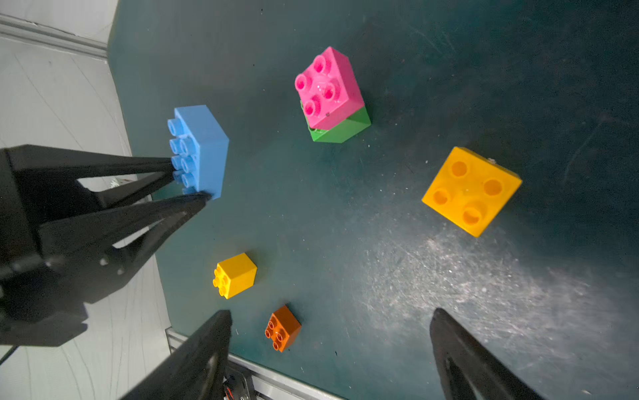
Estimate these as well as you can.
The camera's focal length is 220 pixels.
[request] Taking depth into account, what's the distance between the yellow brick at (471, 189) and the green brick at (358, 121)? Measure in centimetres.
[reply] 8 centimeters.
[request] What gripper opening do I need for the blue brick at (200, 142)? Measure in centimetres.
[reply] 4 centimeters.
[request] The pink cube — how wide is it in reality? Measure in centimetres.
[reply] 4 centimeters.
